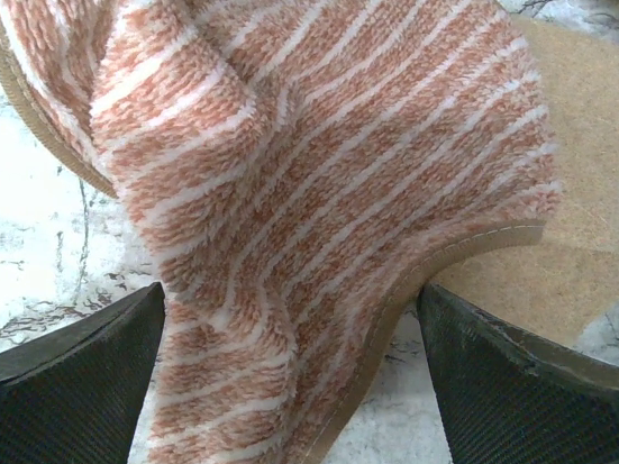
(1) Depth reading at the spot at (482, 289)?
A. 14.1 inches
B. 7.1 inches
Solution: B.
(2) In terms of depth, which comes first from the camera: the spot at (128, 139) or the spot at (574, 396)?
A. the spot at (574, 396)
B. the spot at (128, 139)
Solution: A.
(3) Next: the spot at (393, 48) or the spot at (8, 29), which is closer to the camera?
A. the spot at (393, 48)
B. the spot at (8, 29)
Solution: B.
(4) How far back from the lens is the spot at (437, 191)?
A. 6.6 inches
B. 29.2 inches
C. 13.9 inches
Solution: A.
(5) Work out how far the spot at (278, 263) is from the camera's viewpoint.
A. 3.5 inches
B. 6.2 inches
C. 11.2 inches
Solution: B.
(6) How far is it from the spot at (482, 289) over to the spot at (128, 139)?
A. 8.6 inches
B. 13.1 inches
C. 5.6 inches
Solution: C.
